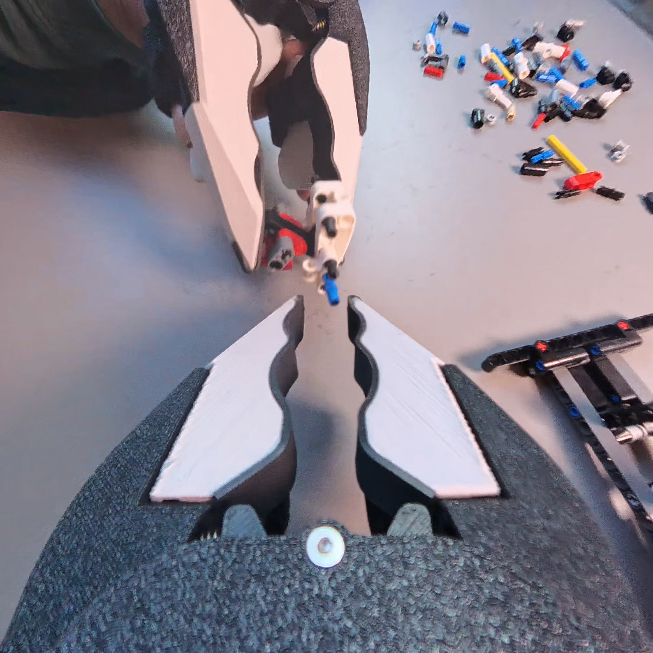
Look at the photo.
I'd like to know which is nearer the camera: the point at (65, 491) or the point at (165, 244). the point at (65, 491)
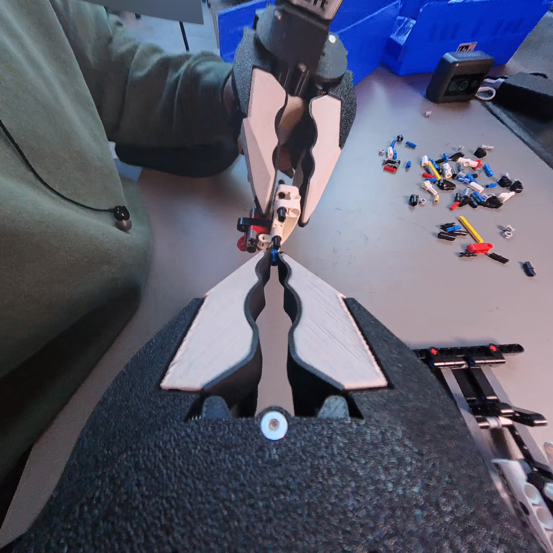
I'd like to know which is nearer the camera: the point at (533, 446) or the point at (351, 322). the point at (351, 322)
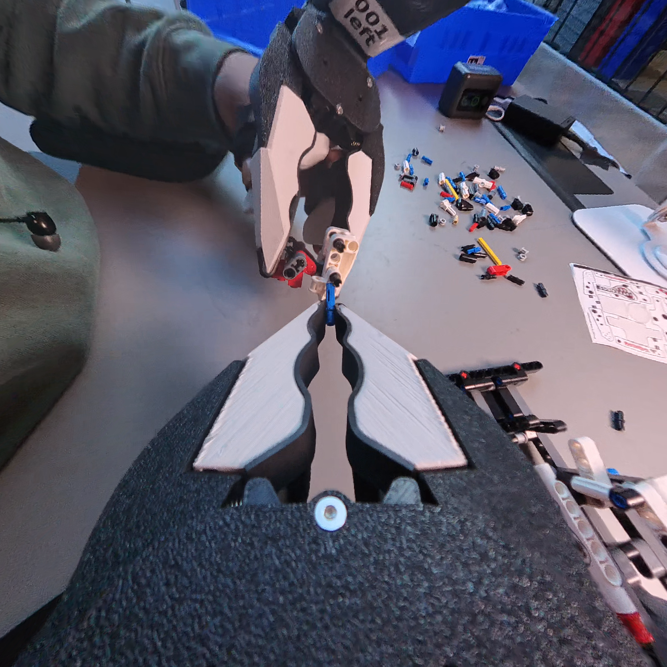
I'd like to know which is nearer the camera: the point at (378, 360) or the point at (628, 190). the point at (378, 360)
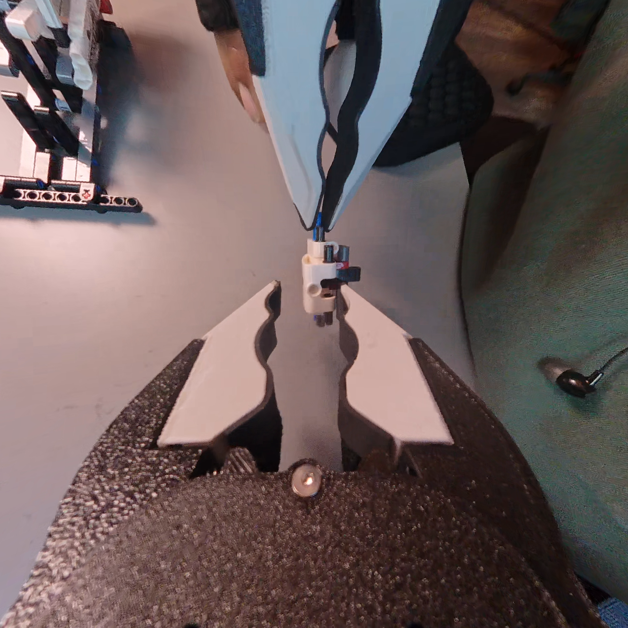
I'd like to know which is nearer the camera: the point at (476, 88) or the point at (0, 14). the point at (0, 14)
